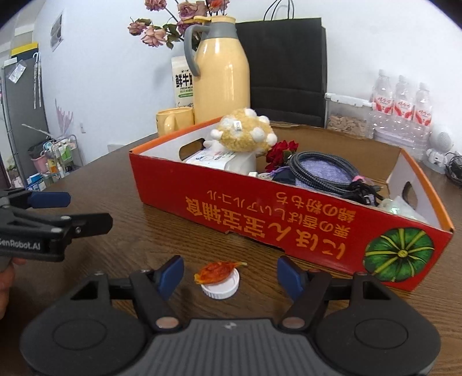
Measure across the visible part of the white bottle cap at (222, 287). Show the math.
Physical span ≈ 2.8 cm
Edge pixels: (206, 295), (239, 279)
Apparent span = √((239 - 206)² + (295 - 279)²) = 37 px
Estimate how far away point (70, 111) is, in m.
1.252
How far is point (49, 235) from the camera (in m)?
0.088
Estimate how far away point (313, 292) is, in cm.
7.4
